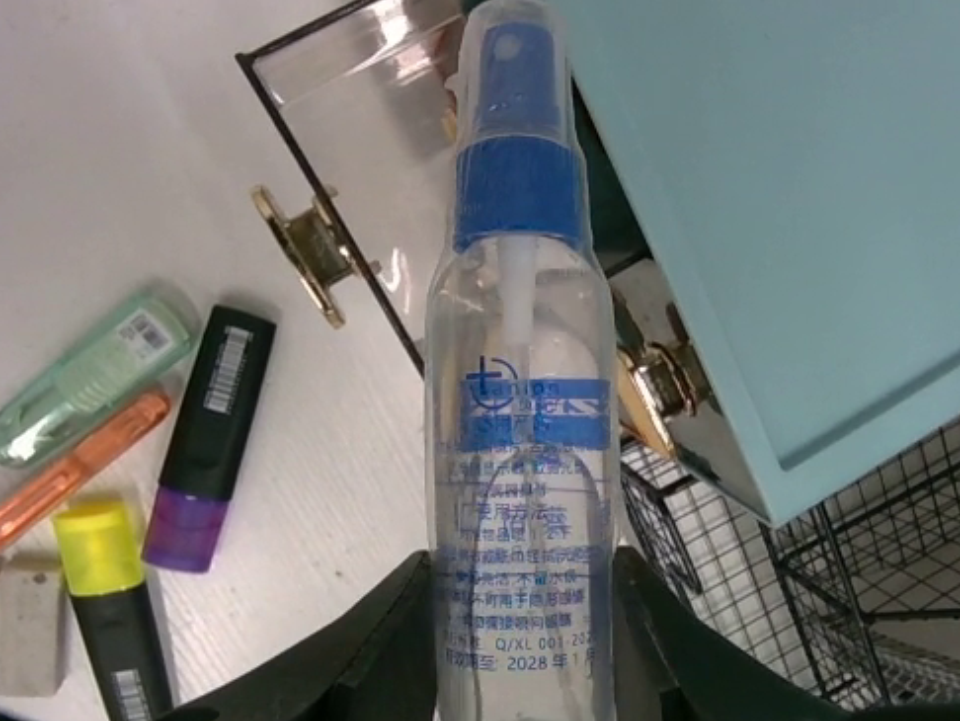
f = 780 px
Give me the width of the purple cap at column 184, row 528, please. Use a full sentence. The width across the purple cap at column 184, row 528 works out to 2.4cm.
From the blue cap at column 518, row 162, how far is the purple cap at column 184, row 528? Use a full sentence. Taking depth into account, the blue cap at column 518, row 162 and the purple cap at column 184, row 528 are 23.2cm apart.
Give me the depth of the purple cap at column 184, row 528. Use a full sentence. From the viewpoint of this photo, the purple cap at column 184, row 528 is 29.9cm away.
